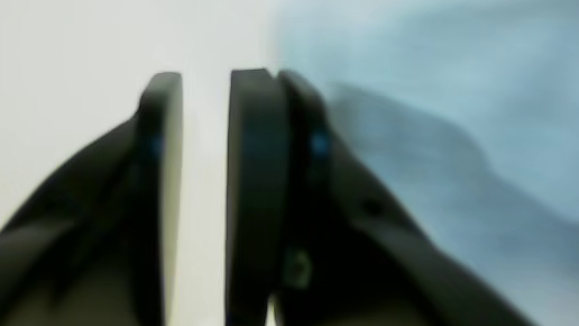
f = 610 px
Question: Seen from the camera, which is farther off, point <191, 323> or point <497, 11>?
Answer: point <191, 323>

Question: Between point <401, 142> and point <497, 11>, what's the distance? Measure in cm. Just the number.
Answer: 3.6

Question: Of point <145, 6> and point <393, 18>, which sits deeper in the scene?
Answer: point <145, 6>

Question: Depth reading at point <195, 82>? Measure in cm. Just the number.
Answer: 16.9

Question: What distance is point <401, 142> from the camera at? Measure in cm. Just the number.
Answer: 14.9

